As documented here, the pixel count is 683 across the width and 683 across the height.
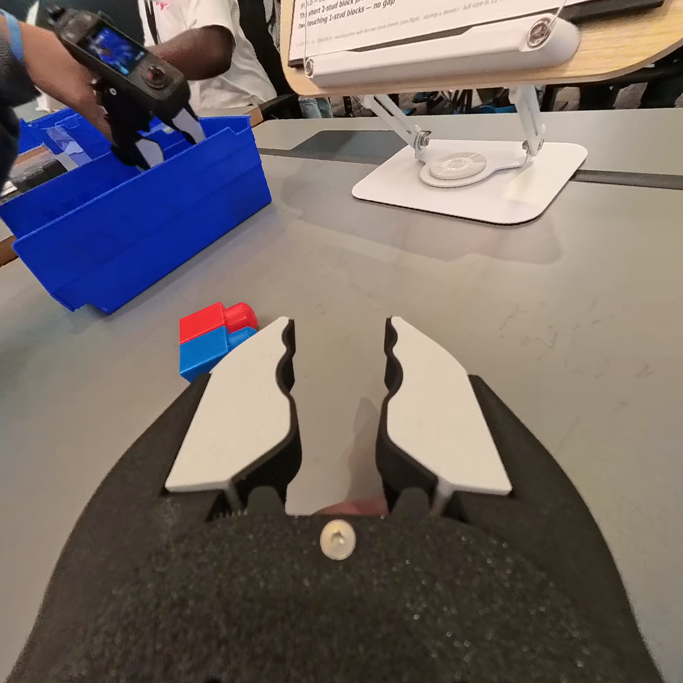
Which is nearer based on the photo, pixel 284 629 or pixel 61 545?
pixel 284 629

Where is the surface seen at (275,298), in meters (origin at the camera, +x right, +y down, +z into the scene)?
(-0.064, -0.042, 0.281)

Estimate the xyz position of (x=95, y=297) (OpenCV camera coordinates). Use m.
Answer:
(-0.269, -0.048, 0.314)

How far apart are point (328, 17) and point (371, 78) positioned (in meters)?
0.079

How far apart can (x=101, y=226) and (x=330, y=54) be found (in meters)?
0.268

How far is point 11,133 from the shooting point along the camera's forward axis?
327mm

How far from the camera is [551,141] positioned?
0.345 metres

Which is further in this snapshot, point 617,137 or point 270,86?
point 270,86

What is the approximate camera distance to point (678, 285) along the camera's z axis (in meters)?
0.188

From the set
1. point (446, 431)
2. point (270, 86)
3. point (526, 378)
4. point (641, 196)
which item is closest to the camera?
point (446, 431)

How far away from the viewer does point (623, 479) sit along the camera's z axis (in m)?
0.134

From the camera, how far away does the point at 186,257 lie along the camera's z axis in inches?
14.57

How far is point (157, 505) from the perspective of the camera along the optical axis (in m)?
0.058

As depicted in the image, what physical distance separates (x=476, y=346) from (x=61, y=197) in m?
0.562

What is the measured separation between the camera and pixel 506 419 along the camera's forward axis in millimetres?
77

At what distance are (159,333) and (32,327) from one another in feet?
0.709

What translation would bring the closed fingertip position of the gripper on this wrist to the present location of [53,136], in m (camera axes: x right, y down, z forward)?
(-0.713, -0.498, 0.565)

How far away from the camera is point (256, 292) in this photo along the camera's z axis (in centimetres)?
29.6

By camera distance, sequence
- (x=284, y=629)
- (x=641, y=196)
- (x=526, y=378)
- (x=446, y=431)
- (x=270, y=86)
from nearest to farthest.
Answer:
(x=284, y=629) → (x=446, y=431) → (x=526, y=378) → (x=641, y=196) → (x=270, y=86)

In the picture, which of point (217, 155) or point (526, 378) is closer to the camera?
point (526, 378)

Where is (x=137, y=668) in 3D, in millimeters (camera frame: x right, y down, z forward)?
(-26, 42, 37)

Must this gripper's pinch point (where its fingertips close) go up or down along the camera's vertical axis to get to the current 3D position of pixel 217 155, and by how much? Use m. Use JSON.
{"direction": "up", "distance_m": 0.210}

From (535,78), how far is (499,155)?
7.28 inches

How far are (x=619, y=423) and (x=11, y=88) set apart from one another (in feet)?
1.985

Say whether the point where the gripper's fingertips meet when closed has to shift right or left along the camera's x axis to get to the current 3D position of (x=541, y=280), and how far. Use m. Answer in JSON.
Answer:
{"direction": "right", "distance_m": 0.153}

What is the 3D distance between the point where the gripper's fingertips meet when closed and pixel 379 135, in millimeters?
494

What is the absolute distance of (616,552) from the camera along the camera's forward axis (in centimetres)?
12.0
